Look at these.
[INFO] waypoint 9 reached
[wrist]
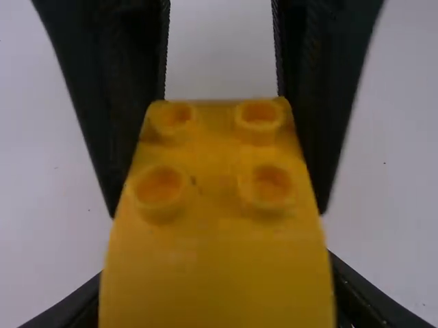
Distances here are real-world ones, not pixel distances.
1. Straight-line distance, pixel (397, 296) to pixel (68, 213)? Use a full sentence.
Between pixel (397, 296) and pixel (68, 213), the distance is 5.4 in.
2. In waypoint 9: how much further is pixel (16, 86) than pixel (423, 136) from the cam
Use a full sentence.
From the camera, pixel (16, 86) is more distant than pixel (423, 136) by 1.9 in.
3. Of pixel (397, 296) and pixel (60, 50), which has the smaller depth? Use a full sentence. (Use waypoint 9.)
Weighing pixel (397, 296) against pixel (60, 50) for camera distance, the nearer is pixel (60, 50).
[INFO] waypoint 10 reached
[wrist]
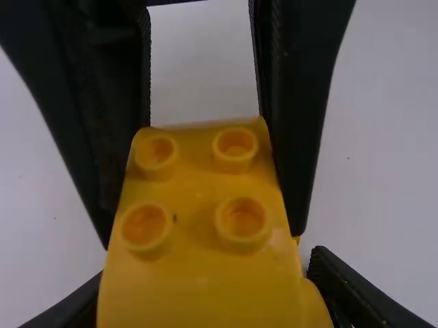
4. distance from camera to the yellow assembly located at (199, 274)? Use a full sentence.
The range from the camera to the yellow assembly located at (199, 274) is 1.8 in.
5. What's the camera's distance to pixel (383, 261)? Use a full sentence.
The camera is separated from pixel (383, 261) by 3.9 in.
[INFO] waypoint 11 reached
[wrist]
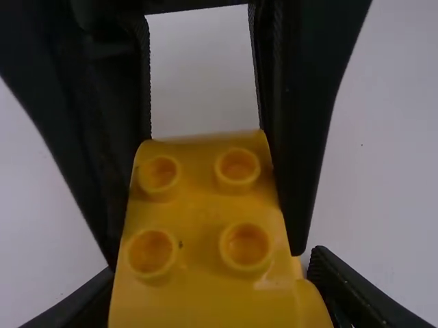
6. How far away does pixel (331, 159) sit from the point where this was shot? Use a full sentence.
From where the picture was taken, pixel (331, 159) is about 5.0 in away.
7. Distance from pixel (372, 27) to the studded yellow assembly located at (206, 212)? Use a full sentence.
The 3D distance between the studded yellow assembly located at (206, 212) and pixel (372, 27) comes to 8.0 in.
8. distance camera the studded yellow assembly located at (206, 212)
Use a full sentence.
The studded yellow assembly located at (206, 212) is at a depth of 2.1 in.
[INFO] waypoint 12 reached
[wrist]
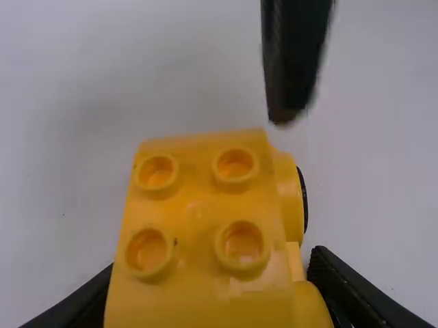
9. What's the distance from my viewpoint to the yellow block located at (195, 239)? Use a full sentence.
The z-distance from the camera to the yellow block located at (195, 239) is 2.0 in.
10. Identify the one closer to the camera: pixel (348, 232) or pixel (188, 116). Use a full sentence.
In the comparison between pixel (348, 232) and pixel (188, 116), the closer to the camera is pixel (348, 232).
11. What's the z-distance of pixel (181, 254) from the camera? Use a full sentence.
The distance from the camera to pixel (181, 254) is 2.0 in.
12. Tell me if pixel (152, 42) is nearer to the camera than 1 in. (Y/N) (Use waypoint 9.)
N.
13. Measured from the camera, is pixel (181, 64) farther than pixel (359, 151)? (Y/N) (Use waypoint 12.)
Y.
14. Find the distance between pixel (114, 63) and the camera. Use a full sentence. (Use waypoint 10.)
Relative to the camera, pixel (114, 63) sits at a depth of 2.7 in.
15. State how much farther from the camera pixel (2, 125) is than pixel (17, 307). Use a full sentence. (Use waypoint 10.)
The offset in depth of pixel (2, 125) relative to pixel (17, 307) is 2.2 in.
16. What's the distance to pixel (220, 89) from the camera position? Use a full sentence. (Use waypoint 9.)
From the lens, pixel (220, 89) is about 6.3 in away.
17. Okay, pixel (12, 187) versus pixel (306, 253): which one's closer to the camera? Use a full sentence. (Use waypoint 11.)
Between pixel (306, 253) and pixel (12, 187), the nearer to the camera turns out to be pixel (306, 253).
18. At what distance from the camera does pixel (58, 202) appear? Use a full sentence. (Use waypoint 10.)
Along the camera's viewing axis, pixel (58, 202) is 4.8 in out.
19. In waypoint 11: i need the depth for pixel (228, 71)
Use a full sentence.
The depth of pixel (228, 71) is 6.7 in.
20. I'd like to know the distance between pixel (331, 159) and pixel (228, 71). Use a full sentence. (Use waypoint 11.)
Between pixel (331, 159) and pixel (228, 71), the distance is 3.4 in.
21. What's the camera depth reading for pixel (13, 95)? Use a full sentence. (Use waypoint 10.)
Pixel (13, 95) is at a depth of 6.7 in.
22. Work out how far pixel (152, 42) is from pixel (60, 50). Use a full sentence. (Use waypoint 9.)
Going straight from pixel (152, 42) to pixel (60, 50) covers 1.6 in.
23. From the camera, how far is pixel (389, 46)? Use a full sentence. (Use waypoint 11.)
In camera coordinates, pixel (389, 46) has a depth of 6.9 in.
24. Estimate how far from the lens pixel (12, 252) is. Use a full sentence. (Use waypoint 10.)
The estimated depth of pixel (12, 252) from the camera is 4.3 in.
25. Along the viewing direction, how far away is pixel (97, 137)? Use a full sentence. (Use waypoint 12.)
Pixel (97, 137) has a depth from the camera of 5.7 in.
